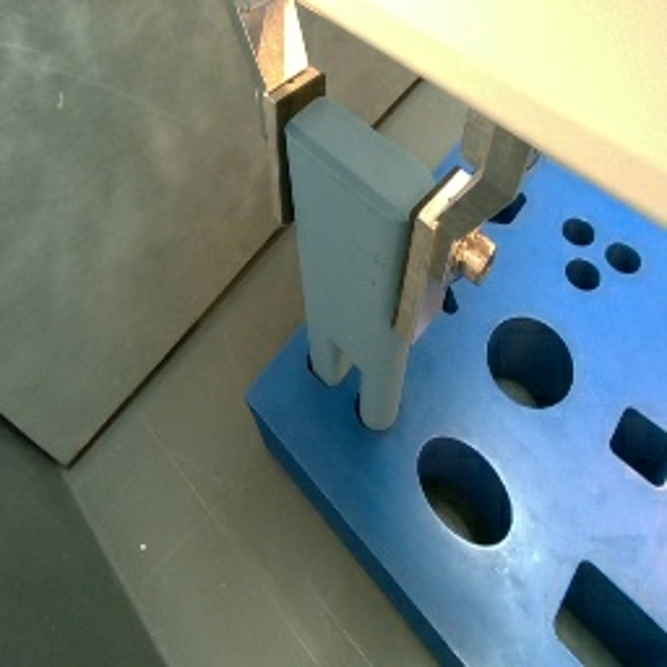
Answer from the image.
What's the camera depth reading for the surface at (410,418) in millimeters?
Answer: approx. 210 mm
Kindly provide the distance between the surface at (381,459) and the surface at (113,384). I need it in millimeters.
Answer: approx. 194 mm
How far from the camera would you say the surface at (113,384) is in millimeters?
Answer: approx. 282 mm
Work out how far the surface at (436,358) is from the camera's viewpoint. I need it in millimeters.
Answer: approx. 225 mm
